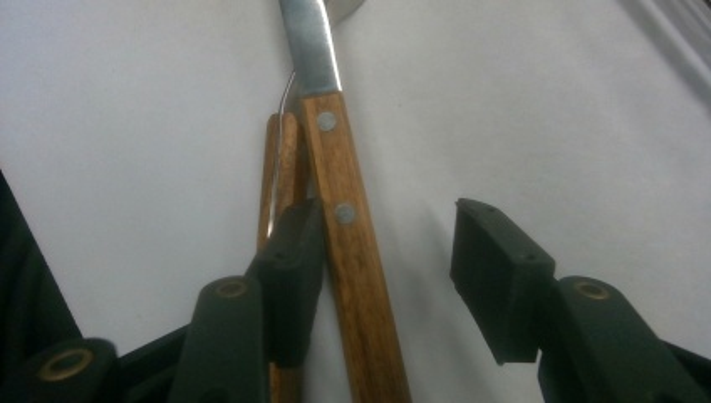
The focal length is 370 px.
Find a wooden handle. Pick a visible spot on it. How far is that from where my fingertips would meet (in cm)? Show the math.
Where the fingertips would meet: at (383, 222), depth ≈ 11.2 cm
Wooden handle: at (369, 334), depth ≈ 8.3 cm
Forward = object depth - fingertip depth = 8.3 - 11.2 = -2.9 cm
Right of the fingertips ≈ -0.5 cm
Down from the fingertips ≈ 2.4 cm
Total distance = sqrt(forward^2 + right^2 + down^2) = sqrt((-2.9)^2 + (-0.5)^2 + 2.4^2) = 3.8 cm
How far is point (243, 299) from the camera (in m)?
0.061
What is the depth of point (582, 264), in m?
0.117
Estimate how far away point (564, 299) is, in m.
0.062
